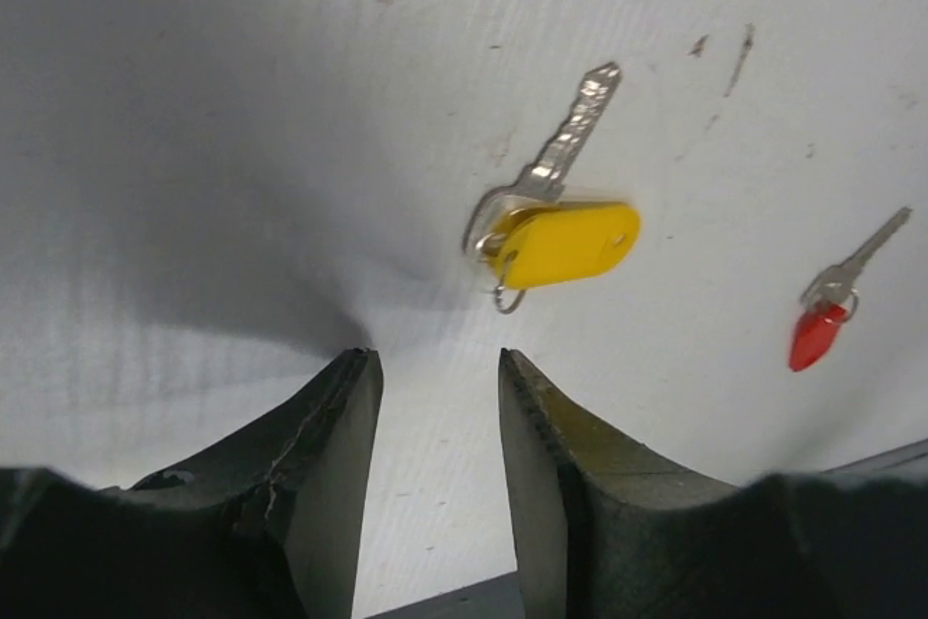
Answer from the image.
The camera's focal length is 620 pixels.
The yellow key seen at <558, 240> is located 41 mm from the end effector's fingertips.
Moving straight along its axis, the tool tip reaches the level of the red key seen at <820, 324> after 65 mm.
Measured sideways from the fingers, the position of the red key seen at <820, 324> is 154 mm right.
